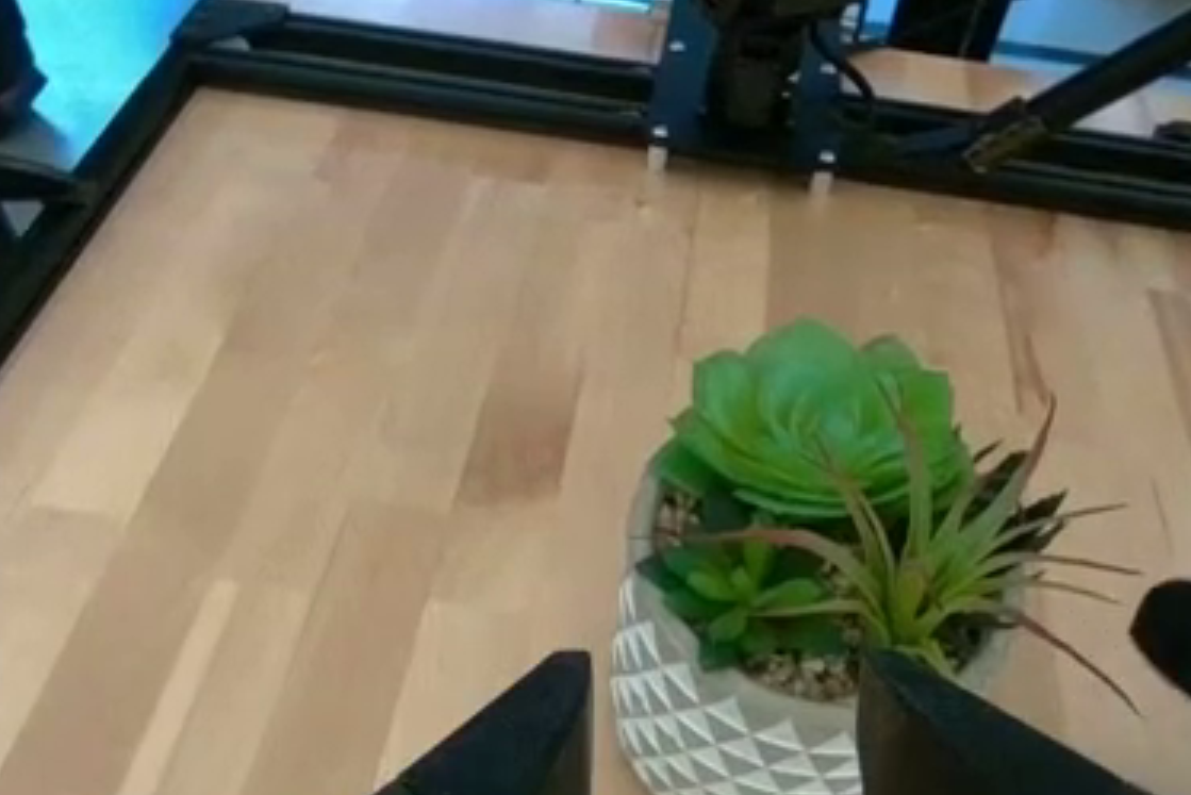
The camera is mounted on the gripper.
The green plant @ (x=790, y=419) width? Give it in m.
About 0.087 metres.

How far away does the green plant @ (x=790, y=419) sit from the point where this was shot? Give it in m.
About 0.326 metres.

